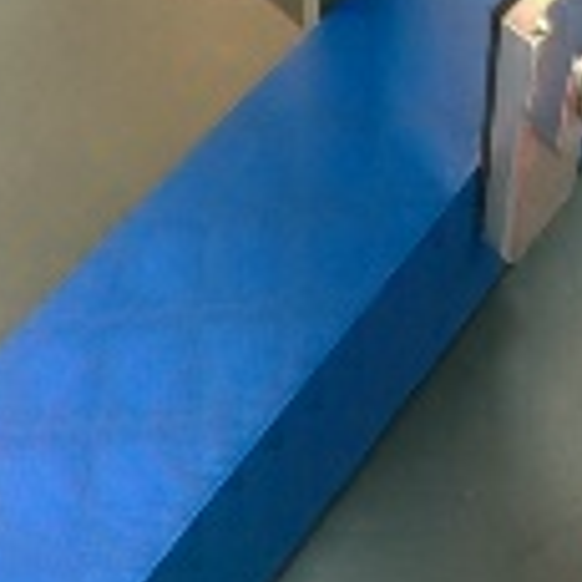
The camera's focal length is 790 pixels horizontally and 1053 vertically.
Input: Okay, the spot at 316,280 versus the spot at 27,194: which one's closer to the camera?
Output: The spot at 316,280.
Input: Checking: how far is the spot at 108,412 from the spot at 27,194? In cm, please.
Output: 8.2 centimetres.
Input: What's the camera depth reading for the spot at 164,301? In cm, please.
Output: 11.9 centimetres.
